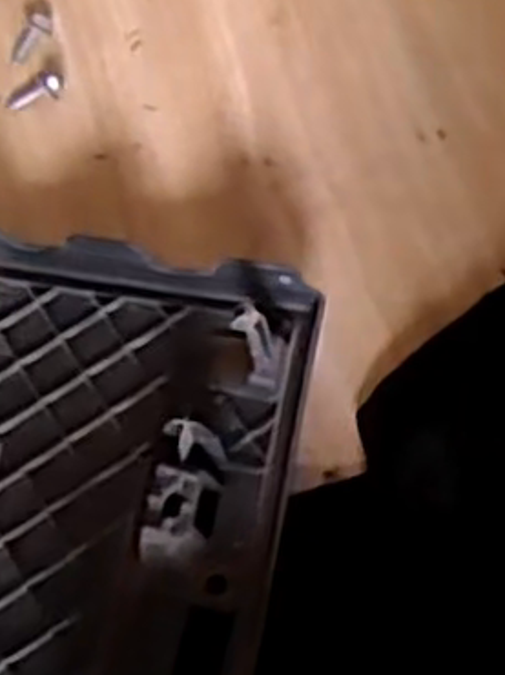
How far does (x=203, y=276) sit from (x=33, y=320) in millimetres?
73

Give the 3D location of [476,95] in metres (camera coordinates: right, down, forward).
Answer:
(0.104, -0.112, 0.535)

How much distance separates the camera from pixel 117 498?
0.44m

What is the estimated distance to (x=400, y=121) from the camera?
53.1 cm

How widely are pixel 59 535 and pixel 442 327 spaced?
17.9 cm

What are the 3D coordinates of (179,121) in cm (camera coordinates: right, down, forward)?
(-3.3, -9.9, 53.0)

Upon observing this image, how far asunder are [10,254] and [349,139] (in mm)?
163

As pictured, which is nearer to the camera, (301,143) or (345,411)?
(345,411)

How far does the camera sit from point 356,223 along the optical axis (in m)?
0.51

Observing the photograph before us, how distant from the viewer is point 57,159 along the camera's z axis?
525 millimetres

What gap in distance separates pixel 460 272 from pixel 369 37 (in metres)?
0.13

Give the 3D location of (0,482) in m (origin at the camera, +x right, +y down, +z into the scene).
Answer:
(-0.096, 0.055, 0.448)

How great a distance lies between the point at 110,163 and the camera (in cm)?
52.5

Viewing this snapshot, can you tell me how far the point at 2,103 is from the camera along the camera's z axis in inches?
20.98

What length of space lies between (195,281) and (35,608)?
139mm

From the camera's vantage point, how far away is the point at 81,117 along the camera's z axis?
1.742 feet

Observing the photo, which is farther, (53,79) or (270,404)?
(53,79)

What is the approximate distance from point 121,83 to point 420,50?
0.14m

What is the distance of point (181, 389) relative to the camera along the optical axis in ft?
1.50

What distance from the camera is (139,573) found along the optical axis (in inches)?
16.82
